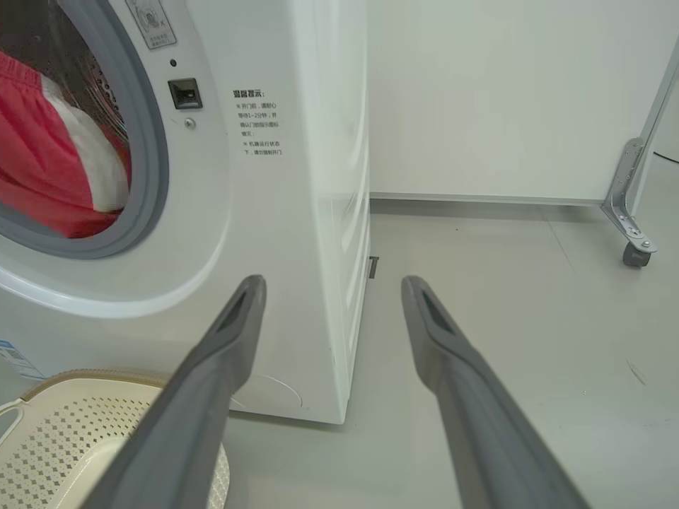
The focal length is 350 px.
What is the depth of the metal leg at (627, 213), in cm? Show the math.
Physical size ≈ 23.0 cm
Edge pixels: (621, 158), (634, 266)
Apparent size = √((634 - 621)² + (266 - 158)²) = 109 px
Distance = focal length × physical size / apparent size = 350 × 23.0 / 109 = 73.9 cm
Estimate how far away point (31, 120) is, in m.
0.267
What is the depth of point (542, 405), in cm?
50.1
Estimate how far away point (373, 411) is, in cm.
51.7
